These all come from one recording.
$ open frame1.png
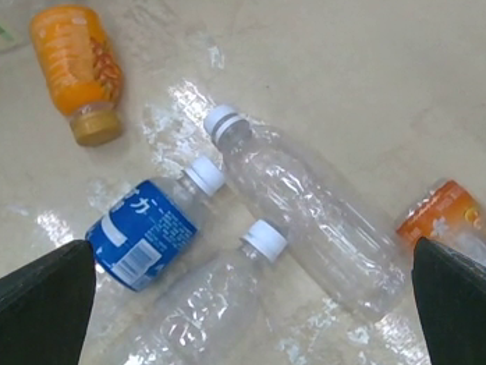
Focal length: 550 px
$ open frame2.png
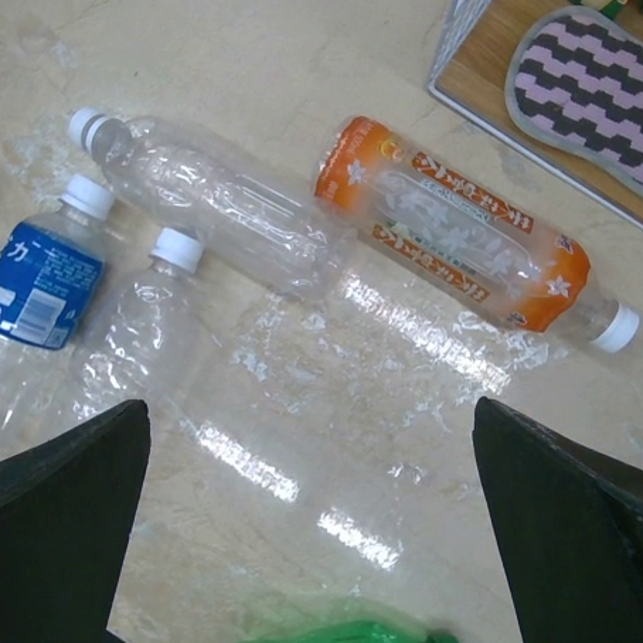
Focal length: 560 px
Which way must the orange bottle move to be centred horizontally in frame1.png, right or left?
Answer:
Right.
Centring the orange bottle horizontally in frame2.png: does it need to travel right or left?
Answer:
Left.
